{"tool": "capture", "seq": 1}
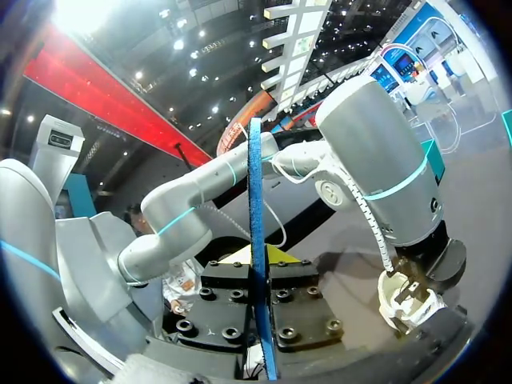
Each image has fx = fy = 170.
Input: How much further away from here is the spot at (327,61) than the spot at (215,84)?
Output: approximately 1.00 metres
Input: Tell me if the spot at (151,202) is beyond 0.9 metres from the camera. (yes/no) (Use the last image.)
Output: no
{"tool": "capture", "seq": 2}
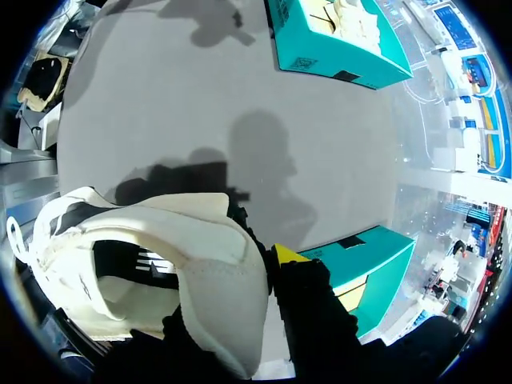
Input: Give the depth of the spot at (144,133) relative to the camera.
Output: approximately 0.26 metres
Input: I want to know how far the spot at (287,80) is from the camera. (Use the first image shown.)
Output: approximately 6.51 metres
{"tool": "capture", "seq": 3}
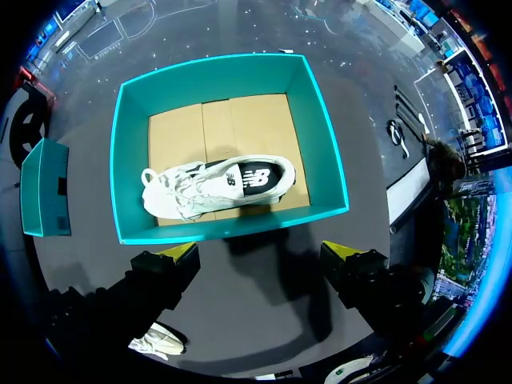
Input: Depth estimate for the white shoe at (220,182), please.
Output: approximately 0.26 metres
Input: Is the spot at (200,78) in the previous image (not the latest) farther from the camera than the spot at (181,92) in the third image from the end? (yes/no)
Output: no
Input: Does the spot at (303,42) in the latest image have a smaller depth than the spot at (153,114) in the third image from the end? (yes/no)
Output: yes
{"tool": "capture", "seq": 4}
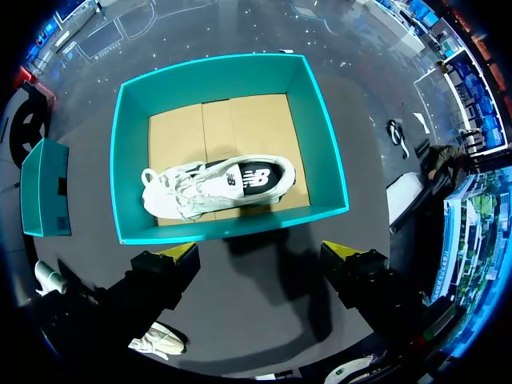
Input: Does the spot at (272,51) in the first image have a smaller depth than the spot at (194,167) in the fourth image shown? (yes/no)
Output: no
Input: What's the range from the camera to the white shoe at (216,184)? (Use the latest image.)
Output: approximately 0.26 metres
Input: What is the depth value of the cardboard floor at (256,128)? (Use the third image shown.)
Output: approximately 0.37 metres
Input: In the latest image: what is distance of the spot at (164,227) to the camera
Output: approximately 0.30 metres
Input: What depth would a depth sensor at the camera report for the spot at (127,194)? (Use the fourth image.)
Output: approximately 0.23 metres
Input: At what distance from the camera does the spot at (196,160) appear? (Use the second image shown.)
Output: approximately 0.29 metres
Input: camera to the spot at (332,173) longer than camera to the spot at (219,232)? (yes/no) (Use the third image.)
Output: yes
